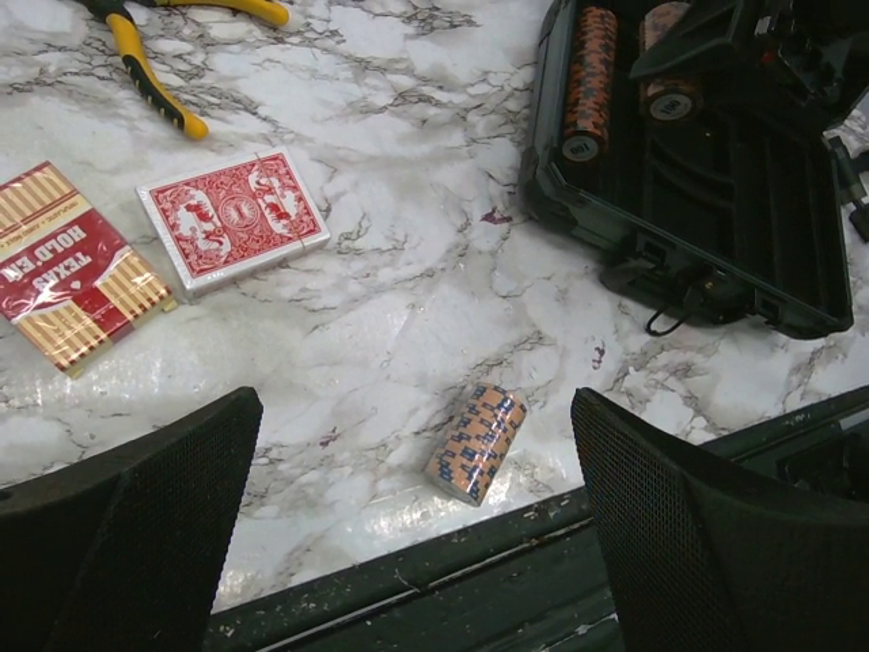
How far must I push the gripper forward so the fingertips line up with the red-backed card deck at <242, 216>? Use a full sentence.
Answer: Along the gripper's pointing direction, the red-backed card deck at <242, 216> lies ahead of the fingertips by 16.9 cm.
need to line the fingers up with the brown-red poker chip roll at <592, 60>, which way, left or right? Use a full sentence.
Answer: From the hand's current position, the brown-red poker chip roll at <592, 60> is to the right.
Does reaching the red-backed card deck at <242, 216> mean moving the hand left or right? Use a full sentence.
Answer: The side of the gripper that the red-backed card deck at <242, 216> is on is the left.
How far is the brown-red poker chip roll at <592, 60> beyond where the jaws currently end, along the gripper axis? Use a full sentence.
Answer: Ignoring sideways offset, the brown-red poker chip roll at <592, 60> is ahead of the fingertips along the gripper's pointing direction by 34.1 cm.
